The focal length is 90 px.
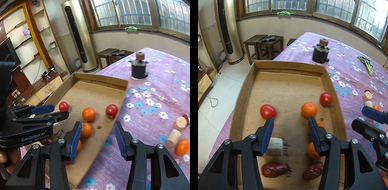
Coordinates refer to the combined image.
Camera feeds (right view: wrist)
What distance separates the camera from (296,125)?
0.567 ft

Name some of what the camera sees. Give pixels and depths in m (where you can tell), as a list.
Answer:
- green leafy vegetable [367,66]
- shallow cardboard tray [289,67]: 0.239 m
- pale cylinder [275,144]: 0.118 m

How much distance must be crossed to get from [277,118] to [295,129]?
0.043 m

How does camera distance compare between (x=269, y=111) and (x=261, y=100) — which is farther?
(x=261, y=100)

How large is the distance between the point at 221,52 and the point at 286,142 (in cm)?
210.1

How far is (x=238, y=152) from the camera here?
0.060 meters

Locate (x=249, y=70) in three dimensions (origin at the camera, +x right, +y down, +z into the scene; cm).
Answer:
(-10.4, -6.1, 19.3)

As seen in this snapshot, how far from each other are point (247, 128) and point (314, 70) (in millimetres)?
224

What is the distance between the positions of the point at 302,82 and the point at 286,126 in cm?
12.7

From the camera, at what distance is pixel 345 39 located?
925mm

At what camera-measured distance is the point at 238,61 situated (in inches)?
58.74

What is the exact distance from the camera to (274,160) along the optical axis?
128mm

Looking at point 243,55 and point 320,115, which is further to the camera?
point 243,55

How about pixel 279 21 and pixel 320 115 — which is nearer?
pixel 320 115

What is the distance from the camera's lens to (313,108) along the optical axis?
0.174m

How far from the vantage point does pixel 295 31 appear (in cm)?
109.7

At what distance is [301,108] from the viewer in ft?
0.642

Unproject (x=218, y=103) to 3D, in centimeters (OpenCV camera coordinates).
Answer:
(-107.2, 12.1, 96.2)
